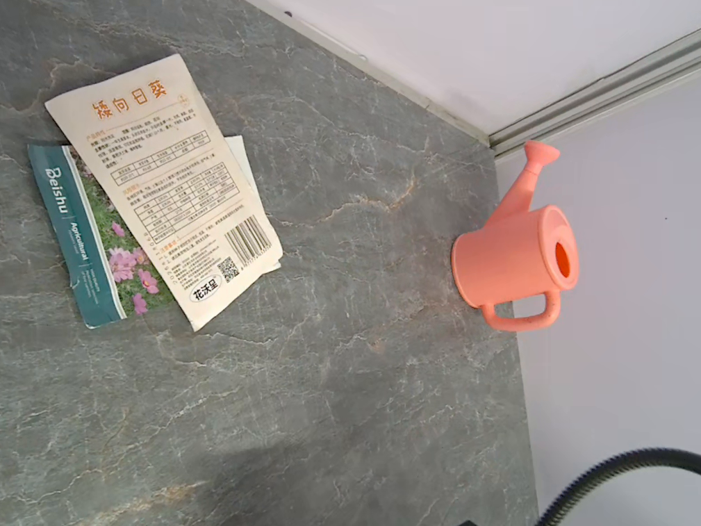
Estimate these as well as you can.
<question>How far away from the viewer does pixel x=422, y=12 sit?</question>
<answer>Around 0.539 m</answer>
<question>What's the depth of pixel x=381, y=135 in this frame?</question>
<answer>Around 0.571 m</answer>
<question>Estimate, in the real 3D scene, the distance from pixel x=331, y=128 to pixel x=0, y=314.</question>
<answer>Around 0.350 m</answer>
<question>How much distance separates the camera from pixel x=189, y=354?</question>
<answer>Around 0.336 m</answer>
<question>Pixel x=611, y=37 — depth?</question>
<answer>Around 0.627 m</answer>
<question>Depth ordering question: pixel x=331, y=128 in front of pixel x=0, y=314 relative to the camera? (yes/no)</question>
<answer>No</answer>
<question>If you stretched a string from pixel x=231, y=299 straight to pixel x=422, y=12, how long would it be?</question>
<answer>Around 0.371 m</answer>
